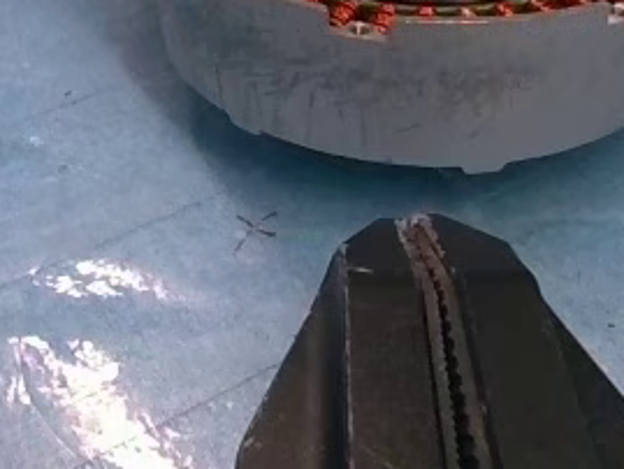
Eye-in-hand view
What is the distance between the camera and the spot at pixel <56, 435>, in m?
~0.120 meters

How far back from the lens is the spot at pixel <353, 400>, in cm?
~6.9 centimeters

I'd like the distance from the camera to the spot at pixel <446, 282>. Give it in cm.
~8.2 centimeters

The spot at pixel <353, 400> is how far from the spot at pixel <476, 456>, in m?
~0.010 meters

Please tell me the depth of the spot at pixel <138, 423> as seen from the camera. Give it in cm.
~12.1 centimeters

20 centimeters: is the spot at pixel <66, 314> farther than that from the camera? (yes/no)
no

